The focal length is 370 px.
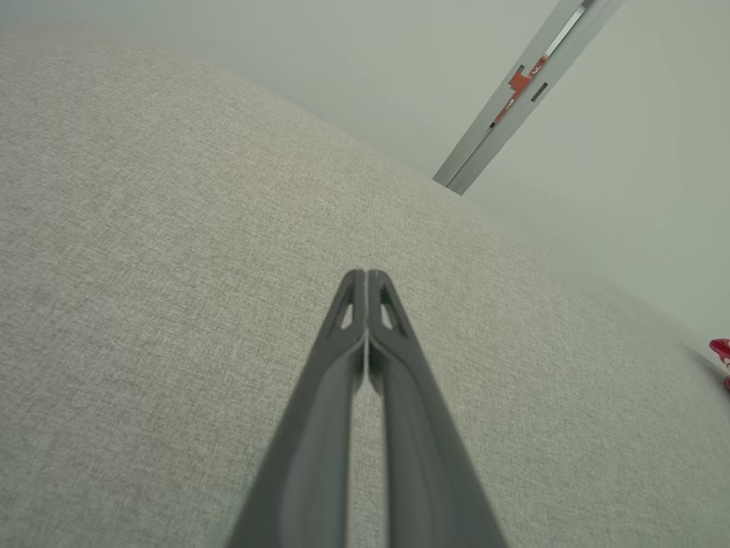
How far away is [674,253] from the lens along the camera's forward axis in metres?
0.805

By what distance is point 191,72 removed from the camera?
0.340 m

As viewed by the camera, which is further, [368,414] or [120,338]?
[368,414]

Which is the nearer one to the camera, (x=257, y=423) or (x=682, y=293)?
(x=257, y=423)

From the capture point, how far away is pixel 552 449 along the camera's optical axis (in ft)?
0.768

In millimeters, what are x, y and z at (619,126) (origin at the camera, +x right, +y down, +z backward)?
(456, -264, -655)

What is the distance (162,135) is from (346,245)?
0.152m

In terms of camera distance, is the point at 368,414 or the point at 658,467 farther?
the point at 658,467

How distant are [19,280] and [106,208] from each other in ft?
0.186

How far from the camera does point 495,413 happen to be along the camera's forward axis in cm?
23.0

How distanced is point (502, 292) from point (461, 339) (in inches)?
3.50

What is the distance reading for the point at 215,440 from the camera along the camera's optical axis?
0.499 ft

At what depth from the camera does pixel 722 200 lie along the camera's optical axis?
0.718 meters

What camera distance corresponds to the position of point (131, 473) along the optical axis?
0.133 m

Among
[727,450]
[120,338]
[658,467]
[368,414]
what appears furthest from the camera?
[727,450]

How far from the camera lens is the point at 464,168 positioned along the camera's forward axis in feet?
2.429

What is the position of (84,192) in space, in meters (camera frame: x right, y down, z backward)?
(-0.153, -0.044, -0.193)

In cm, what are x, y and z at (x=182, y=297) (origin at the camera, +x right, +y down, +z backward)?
(-9.0, 1.2, -18.1)

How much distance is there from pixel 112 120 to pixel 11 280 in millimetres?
142

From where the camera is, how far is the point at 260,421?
0.165m

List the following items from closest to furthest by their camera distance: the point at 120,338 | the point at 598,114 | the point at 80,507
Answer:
1. the point at 80,507
2. the point at 120,338
3. the point at 598,114

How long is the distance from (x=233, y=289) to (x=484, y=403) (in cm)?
16.4

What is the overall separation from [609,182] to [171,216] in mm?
795
